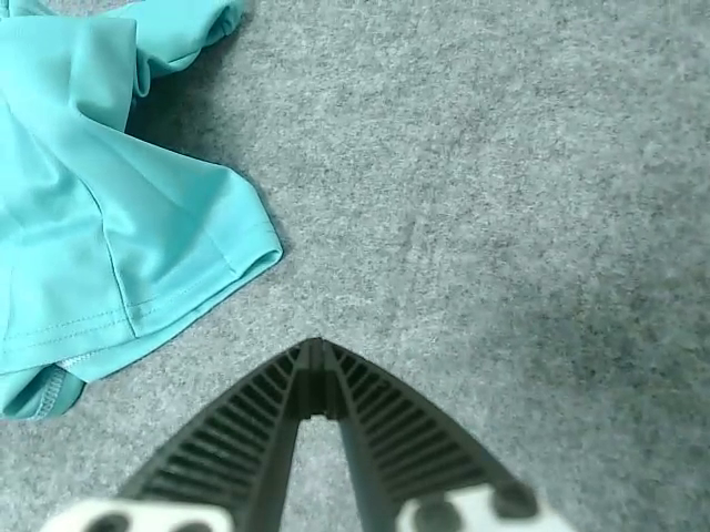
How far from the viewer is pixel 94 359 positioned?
0.843 feet

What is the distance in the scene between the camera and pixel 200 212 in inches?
10.24

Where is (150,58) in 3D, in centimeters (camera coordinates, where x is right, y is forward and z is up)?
(-10.3, 25.7, 10.7)

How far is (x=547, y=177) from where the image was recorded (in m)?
0.231

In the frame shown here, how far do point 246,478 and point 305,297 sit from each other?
0.539ft

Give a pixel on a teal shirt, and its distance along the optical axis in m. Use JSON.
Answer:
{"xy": [101, 222], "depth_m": 0.252}

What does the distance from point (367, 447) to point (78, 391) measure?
22.9 cm

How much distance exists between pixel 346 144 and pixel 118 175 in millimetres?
111

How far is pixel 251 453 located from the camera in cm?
9.1

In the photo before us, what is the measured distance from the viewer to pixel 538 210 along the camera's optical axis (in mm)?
229

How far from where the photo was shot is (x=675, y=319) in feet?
0.674

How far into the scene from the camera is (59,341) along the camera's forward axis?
0.248 m

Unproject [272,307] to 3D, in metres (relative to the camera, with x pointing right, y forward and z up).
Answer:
(-0.041, 0.251, -0.020)

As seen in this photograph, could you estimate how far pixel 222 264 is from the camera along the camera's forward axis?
26.0cm

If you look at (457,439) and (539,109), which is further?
(539,109)

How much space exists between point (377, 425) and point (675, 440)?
0.523ft

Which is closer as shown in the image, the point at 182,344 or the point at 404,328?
the point at 404,328

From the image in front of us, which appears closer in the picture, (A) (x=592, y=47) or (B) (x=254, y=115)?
(A) (x=592, y=47)
